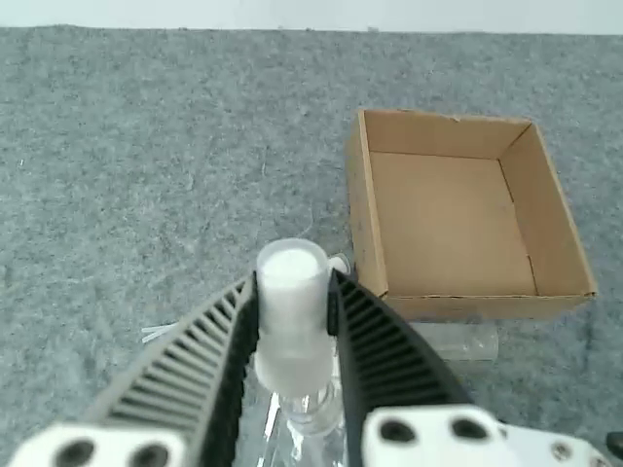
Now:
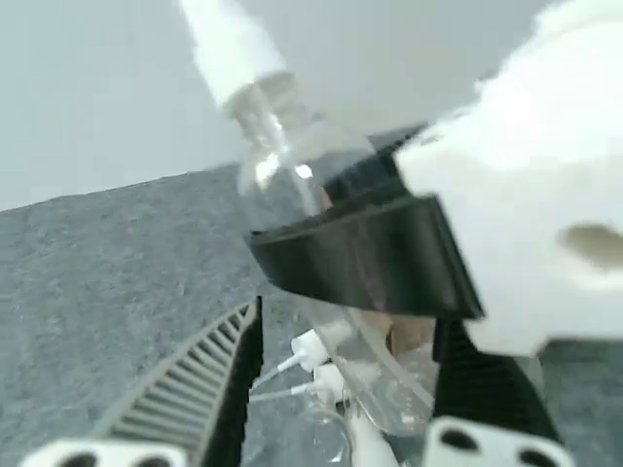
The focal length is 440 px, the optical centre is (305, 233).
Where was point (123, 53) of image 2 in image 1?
out of view
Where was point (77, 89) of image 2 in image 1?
out of view
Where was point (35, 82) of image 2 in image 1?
out of view
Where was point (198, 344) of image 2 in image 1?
on the gripper
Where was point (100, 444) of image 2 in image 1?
on the gripper
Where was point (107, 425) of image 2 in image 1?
on the gripper
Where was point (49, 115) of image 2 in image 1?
out of view
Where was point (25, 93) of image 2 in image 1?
out of view
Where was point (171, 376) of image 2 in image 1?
on the gripper
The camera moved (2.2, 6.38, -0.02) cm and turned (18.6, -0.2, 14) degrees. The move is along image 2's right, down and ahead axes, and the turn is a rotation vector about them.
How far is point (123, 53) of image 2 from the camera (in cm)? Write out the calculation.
Same point in image 1: out of view, so can't triangulate
Estimated depth ≈ 40.4 cm
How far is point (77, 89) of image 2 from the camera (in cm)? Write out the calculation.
Same point in image 1: out of view, so can't triangulate
Estimated depth ≈ 41.1 cm
